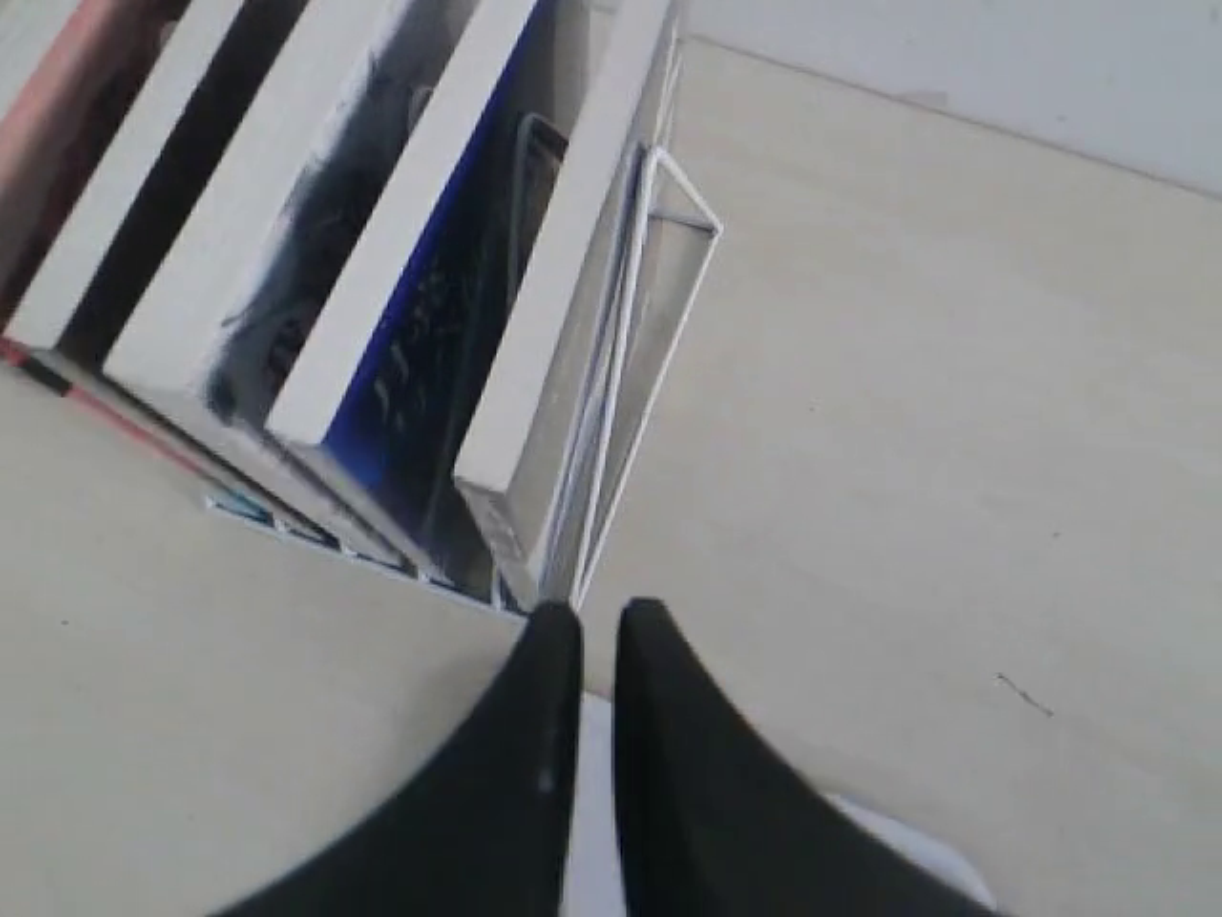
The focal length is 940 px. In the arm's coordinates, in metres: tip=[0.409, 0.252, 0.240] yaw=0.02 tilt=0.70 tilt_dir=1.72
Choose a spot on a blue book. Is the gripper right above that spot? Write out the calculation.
Blue book: pixel (449, 316)
Going straight down, the gripper lands at: (660, 722)
Gap right in the picture ≈ -0.045 m
Gap up in the picture ≈ 0.090 m
Picture right, in the arm's axes = (cos(yaw), sin(yaw)) = (cos(0.02), sin(0.02)) = (1.000, 0.020)
Picture up, in the arm's axes = (-sin(yaw), cos(yaw)) = (-0.020, 1.000)
Move = gap right × picture right + gap up × picture up = -0.045 × (1.000, 0.020) + 0.090 × (-0.020, 1.000) = (-0.047, 0.089) m
New position = tip + move = (0.409, 0.252) + (-0.047, 0.089) = (0.362, 0.341) m
Length of the move = √((-0.047)² + 0.089²) = 0.101 m
Lined up (within 0.02 m)? 0.101 ≥ 0.02, so no
